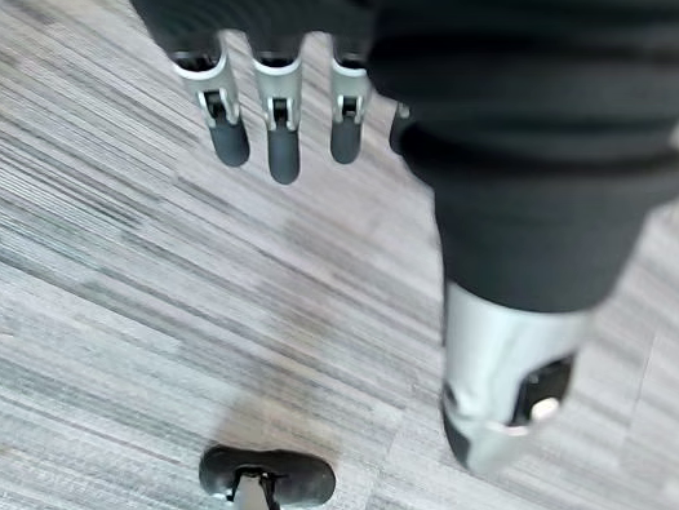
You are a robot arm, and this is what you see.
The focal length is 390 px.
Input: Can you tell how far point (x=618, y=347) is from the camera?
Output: Point (x=618, y=347) sits about 797 mm away.
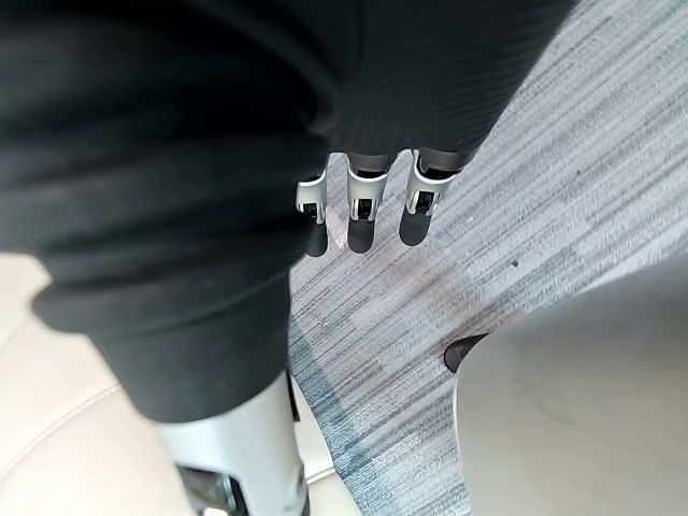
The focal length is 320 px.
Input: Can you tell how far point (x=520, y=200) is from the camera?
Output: Point (x=520, y=200) sits about 574 mm away.
